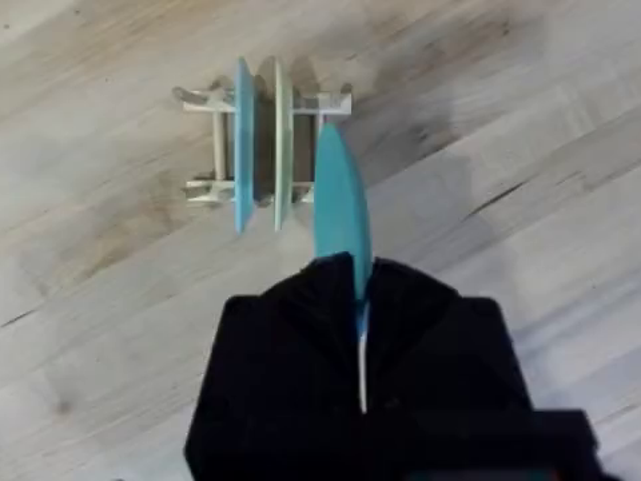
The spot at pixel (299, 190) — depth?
About 385 millimetres
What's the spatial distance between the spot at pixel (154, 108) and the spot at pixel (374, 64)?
About 175 millimetres
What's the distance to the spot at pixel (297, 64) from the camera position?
About 381 millimetres
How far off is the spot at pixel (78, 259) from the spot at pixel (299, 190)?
About 190 millimetres
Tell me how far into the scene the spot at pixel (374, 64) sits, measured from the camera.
About 379 millimetres
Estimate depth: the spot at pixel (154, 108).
About 390 millimetres
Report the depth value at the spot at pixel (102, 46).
About 383 millimetres
